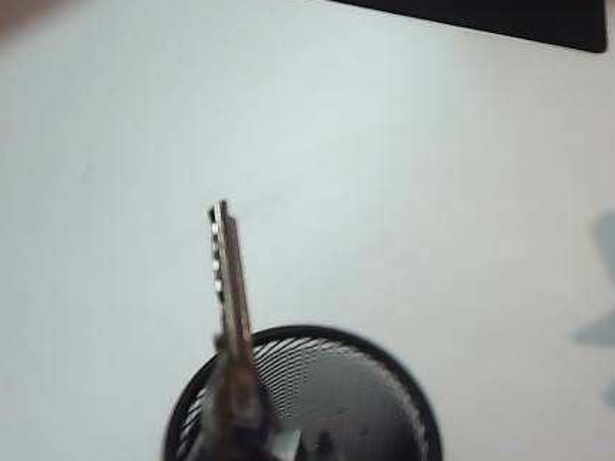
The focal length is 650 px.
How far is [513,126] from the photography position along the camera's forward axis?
0.510 m

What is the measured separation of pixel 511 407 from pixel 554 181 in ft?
0.639

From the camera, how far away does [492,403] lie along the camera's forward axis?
0.338 metres

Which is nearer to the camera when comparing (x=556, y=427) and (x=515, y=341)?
(x=556, y=427)

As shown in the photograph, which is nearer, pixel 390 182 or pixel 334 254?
pixel 334 254

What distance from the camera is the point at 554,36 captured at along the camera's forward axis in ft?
2.014

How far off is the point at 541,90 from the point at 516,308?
24.7 centimetres

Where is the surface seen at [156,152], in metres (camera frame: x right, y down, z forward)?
(-0.107, -0.056, 0.463)

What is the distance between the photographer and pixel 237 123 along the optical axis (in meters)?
0.491

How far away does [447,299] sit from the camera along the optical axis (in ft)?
1.257

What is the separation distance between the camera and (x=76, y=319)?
0.360 meters

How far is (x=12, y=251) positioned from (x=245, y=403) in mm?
335

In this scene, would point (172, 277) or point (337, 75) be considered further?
point (337, 75)

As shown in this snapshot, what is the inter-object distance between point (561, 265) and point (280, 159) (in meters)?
0.202

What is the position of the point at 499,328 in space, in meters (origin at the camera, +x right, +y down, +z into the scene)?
(0.109, 0.056, 0.371)

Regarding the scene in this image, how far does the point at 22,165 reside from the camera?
0.445 m

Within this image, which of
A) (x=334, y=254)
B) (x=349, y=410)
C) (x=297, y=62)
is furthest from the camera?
(x=297, y=62)

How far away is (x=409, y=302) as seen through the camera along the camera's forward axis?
14.96 inches

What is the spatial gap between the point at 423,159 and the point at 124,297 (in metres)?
0.232

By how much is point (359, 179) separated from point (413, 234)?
0.200ft

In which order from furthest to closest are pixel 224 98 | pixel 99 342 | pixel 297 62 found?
1. pixel 297 62
2. pixel 224 98
3. pixel 99 342

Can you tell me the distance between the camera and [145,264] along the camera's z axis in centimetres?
39.0

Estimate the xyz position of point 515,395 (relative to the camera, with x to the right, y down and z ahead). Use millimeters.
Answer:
(108, 86, 341)
